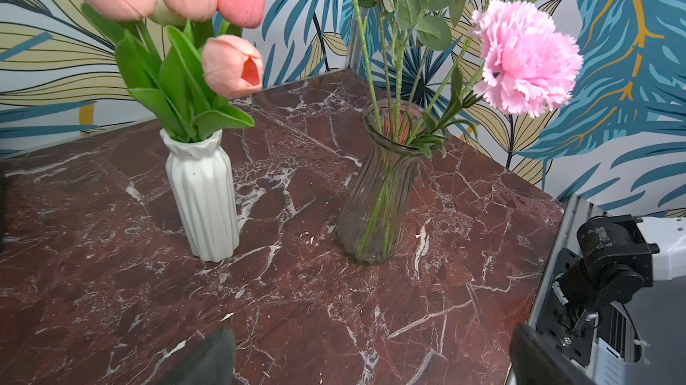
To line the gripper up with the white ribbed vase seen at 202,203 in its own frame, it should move 0.183 m to the left and 0.078 m down.
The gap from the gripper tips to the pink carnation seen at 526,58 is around 0.156 m.
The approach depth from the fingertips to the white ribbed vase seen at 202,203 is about 0.201 m.
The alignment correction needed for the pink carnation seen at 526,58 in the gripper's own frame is 0.088 m to the right and 0.070 m up.
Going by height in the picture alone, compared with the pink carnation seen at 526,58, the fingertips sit lower.
